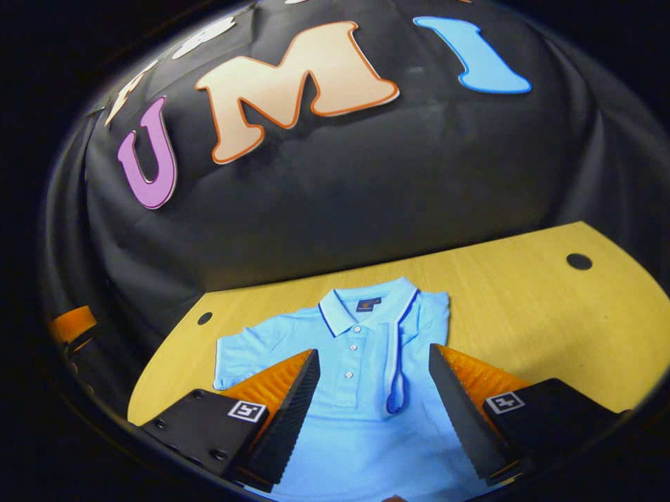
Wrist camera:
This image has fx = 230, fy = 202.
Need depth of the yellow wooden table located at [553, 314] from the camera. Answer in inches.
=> 6.9 inches
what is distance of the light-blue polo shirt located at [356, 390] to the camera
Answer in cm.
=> 21.0 centimeters
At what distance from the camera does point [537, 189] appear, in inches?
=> 11.5 inches
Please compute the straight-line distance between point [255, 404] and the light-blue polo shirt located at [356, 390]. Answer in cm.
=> 18.5 centimeters
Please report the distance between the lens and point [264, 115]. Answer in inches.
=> 12.2 inches
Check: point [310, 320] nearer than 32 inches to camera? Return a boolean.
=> True
